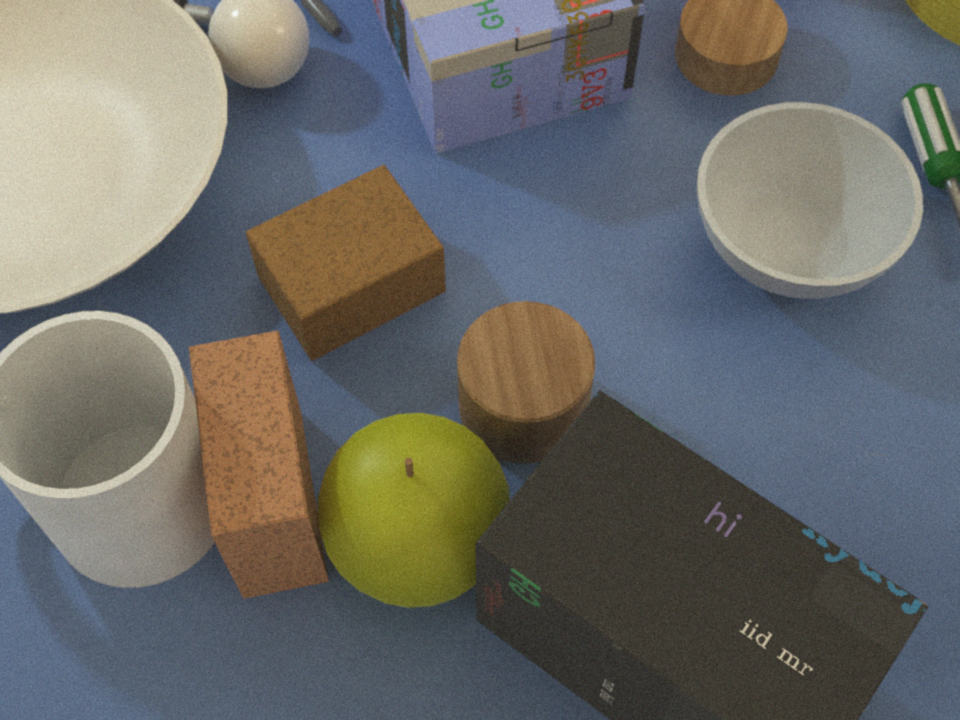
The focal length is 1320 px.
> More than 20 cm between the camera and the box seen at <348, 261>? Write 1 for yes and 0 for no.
1
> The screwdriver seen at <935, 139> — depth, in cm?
54.7 cm.
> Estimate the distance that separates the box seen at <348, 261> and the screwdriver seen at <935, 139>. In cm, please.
24.9 cm.
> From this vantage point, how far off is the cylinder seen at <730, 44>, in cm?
56.8 cm.
